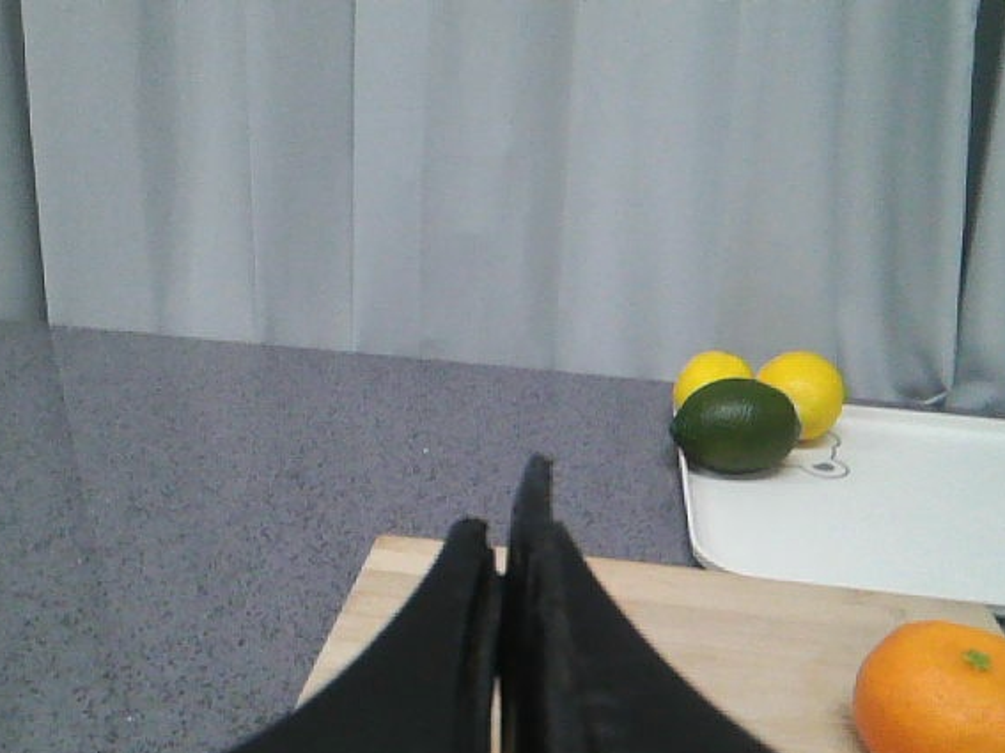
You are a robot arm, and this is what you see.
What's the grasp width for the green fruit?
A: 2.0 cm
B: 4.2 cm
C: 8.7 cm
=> C: 8.7 cm
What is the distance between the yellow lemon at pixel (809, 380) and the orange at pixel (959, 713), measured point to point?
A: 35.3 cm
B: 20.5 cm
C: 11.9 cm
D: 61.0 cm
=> A: 35.3 cm
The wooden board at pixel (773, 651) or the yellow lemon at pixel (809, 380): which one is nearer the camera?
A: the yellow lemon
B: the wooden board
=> B: the wooden board
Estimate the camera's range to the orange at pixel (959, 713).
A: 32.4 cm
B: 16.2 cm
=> A: 32.4 cm
